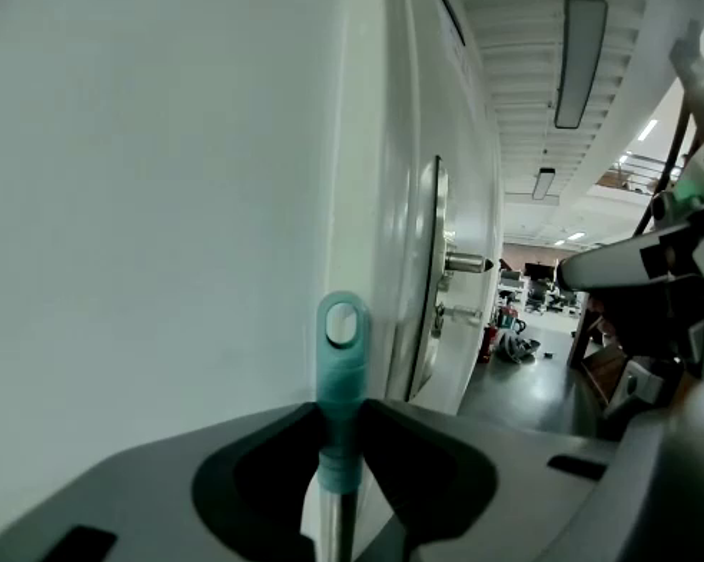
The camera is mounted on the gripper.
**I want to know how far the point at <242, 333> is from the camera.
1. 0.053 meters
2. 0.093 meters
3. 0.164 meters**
2

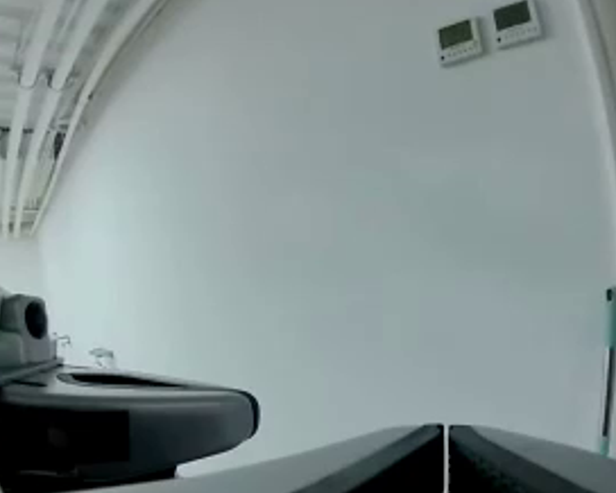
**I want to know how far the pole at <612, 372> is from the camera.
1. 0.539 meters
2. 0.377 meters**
2

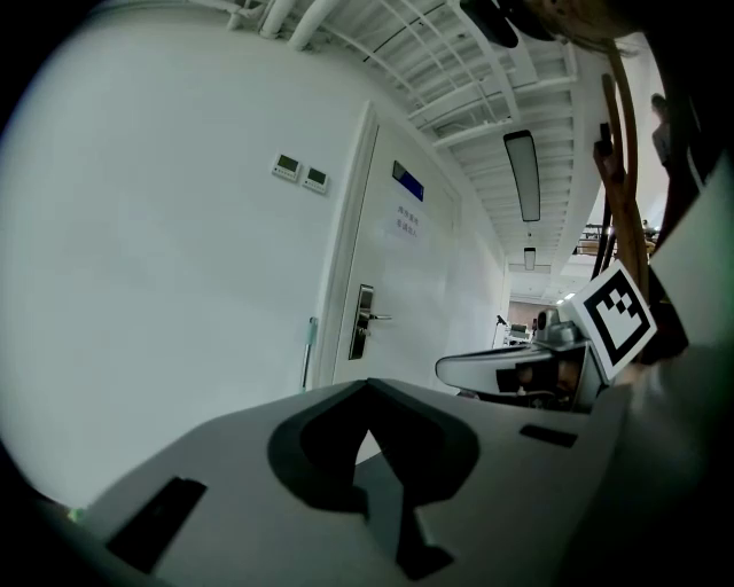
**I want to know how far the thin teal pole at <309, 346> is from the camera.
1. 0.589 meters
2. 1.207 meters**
1

